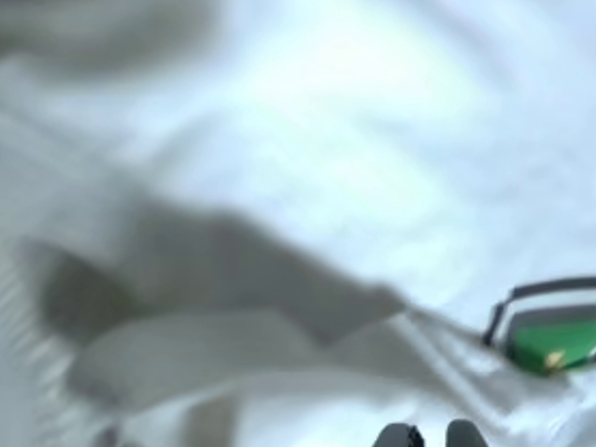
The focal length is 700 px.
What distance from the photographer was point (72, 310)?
184mm

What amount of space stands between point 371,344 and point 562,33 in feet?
0.43

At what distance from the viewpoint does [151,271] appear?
192mm

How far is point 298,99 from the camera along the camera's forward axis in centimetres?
19.8

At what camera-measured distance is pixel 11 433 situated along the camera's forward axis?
184mm

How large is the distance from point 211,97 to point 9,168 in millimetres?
49

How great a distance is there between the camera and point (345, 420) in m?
0.20

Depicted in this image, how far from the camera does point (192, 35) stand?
6.92 inches

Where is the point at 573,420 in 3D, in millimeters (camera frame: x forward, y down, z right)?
(274, 81, 113)

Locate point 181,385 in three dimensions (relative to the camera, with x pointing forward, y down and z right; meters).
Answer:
(0.184, 0.041, -0.028)

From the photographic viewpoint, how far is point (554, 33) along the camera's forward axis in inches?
9.45

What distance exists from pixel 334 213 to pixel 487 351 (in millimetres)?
81

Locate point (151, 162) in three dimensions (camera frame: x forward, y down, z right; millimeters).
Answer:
(185, -16, -36)

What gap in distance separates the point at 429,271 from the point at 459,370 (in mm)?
35

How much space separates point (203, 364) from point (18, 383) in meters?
0.04

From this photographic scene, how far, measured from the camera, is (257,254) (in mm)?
206

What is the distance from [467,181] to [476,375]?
0.221ft

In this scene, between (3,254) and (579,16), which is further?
(579,16)

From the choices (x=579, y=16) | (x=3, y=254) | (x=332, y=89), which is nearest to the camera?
(x=3, y=254)

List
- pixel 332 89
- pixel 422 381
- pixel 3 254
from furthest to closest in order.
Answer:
1. pixel 422 381
2. pixel 332 89
3. pixel 3 254

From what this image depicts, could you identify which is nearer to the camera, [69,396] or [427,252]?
[69,396]

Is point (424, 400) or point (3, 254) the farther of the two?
point (424, 400)

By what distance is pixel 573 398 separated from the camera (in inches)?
10.39
